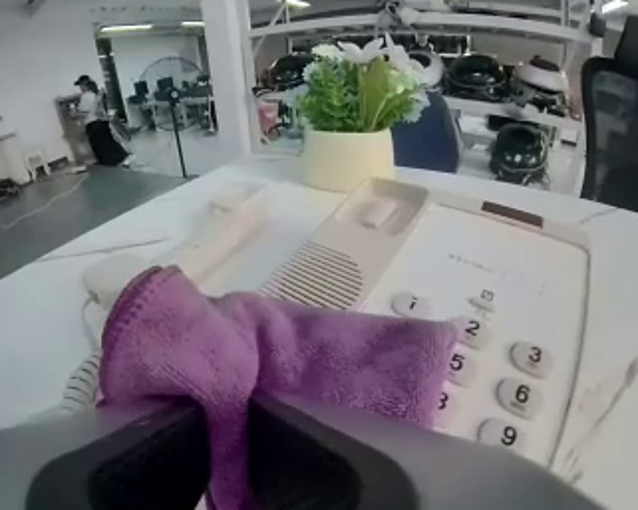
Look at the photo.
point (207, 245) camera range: 24.9 cm
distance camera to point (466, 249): 17.1 cm
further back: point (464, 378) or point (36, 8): point (36, 8)
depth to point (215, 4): 147.1 cm
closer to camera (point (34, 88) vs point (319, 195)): point (319, 195)
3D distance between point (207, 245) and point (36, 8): 530.6 cm
